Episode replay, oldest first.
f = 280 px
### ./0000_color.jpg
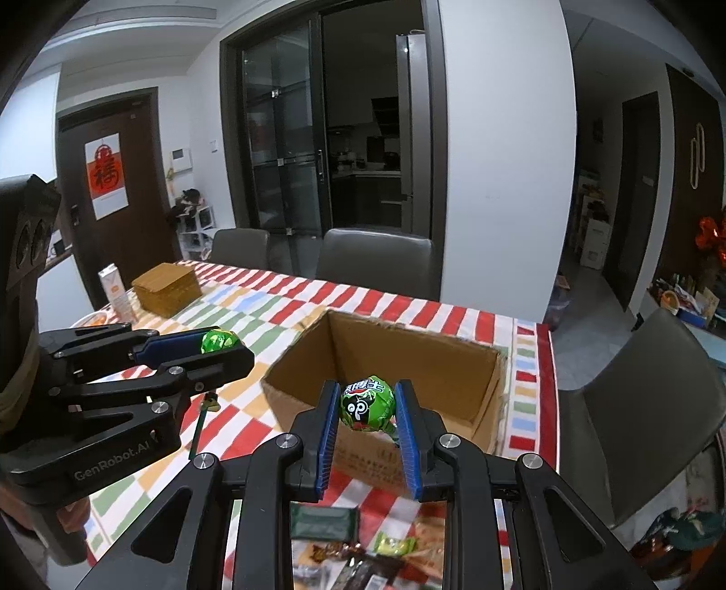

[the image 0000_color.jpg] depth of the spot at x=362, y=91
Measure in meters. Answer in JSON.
{"value_m": 2.749}
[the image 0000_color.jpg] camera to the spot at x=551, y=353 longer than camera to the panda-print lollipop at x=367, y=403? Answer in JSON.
{"value": true}
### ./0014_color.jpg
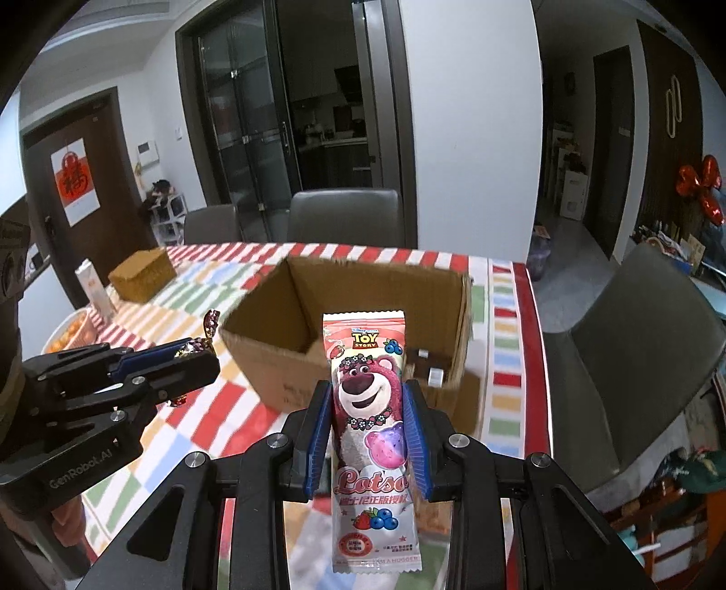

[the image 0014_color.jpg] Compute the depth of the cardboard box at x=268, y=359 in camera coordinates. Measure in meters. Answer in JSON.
{"value_m": 0.238}
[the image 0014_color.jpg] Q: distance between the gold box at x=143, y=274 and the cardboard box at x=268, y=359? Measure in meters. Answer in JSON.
{"value_m": 0.656}
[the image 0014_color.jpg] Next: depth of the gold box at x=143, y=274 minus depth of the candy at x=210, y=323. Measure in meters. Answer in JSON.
{"value_m": 0.456}
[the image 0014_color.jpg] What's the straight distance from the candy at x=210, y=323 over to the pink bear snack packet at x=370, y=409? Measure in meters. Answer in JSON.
{"value_m": 0.097}
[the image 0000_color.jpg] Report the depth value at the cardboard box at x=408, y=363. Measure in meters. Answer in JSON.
{"value_m": 0.351}
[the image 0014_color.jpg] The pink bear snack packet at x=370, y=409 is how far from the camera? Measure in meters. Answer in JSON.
{"value_m": 0.109}
